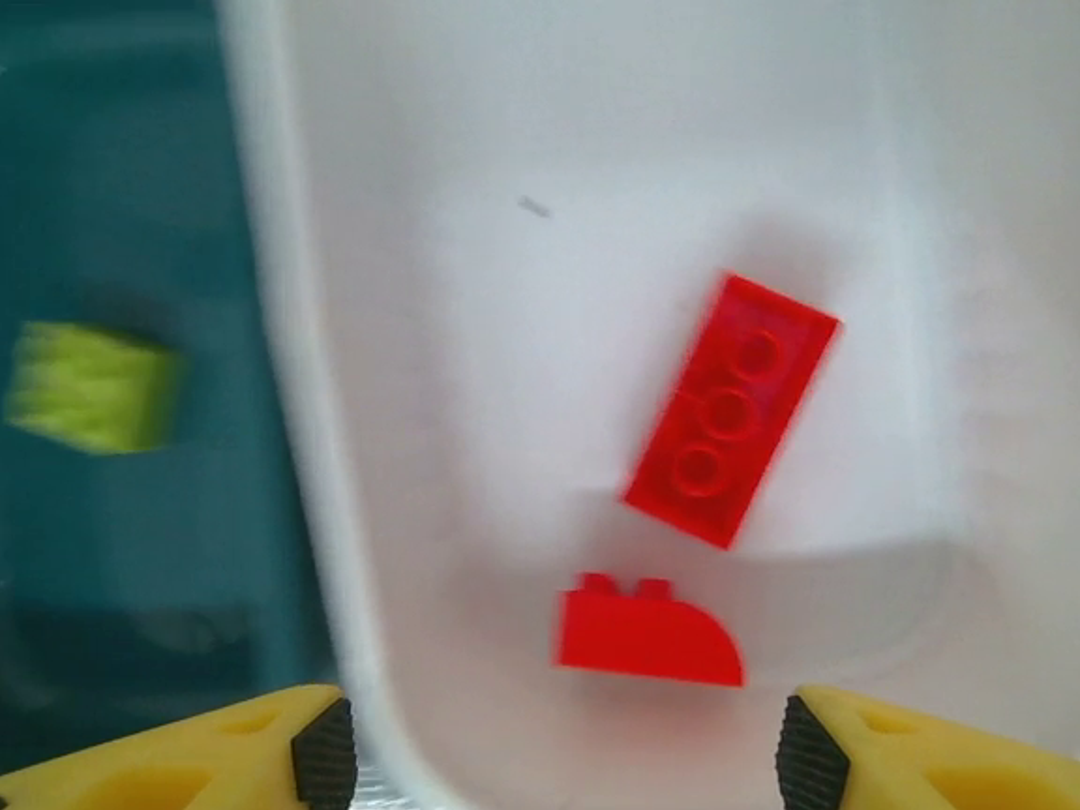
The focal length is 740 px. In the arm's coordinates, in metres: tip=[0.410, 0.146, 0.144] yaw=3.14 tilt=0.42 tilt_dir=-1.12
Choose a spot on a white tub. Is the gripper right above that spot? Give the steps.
White tub: pixel (507, 192)
Going straight down, the gripper lands at: (645, 531)
Offset right in the image ≈ -0.040 m
Offset up in the image ≈ 0.098 m
Image right, in the arm's axes = (cos(yaw), sin(yaw)) = (cos(3.14), sin(3.14)) = (-1.000, 0.002)
Image up, in the arm's axes = (-sin(yaw), cos(yaw)) = (-0.002, -1.000)
Move = offset right × image right + offset up × image up = -0.040 × (-1.000, 0.002) + 0.098 × (-0.002, -1.000) = (0.040, -0.098) m
Goal = tip + move = (0.410, 0.146) + (0.040, -0.098) = (0.450, 0.048) m
Length of the move = √(0.040² + (-0.098)²) = 0.106 m
Lined up (within 0.02 m)? 0.106 ≥ 0.02, so no
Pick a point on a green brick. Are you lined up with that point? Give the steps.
Green brick: pixel (90, 389)
Going straight down, the gripper lands at: (645, 531)
Offset right in the image ≈ -0.162 m
Offset up in the image ≈ 0.043 m
Image right, in the arm's axes = (cos(yaw), sin(yaw)) = (cos(3.14), sin(3.14)) = (-1.000, 0.002)
Image up, in the arm's axes = (-sin(yaw), cos(yaw)) = (-0.002, -1.000)
Move = offset right × image right + offset up × image up = -0.162 × (-1.000, 0.002) + 0.043 × (-0.002, -1.000) = (0.162, -0.043) m
Goal = tip + move = (0.410, 0.146) + (0.162, -0.043) = (0.572, 0.103) m
Length of the move = √(0.162² + (-0.043)²) = 0.168 m
Lined up (within 0.02 m)? 0.168 ≥ 0.02, so no
